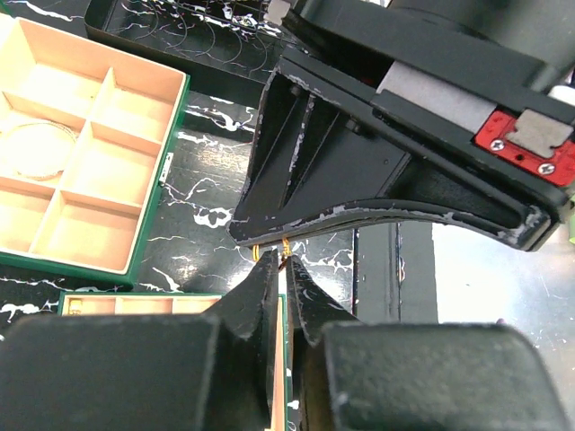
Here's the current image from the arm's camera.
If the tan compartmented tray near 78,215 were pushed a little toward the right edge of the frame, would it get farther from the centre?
No
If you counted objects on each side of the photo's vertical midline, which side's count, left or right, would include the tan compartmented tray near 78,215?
Left
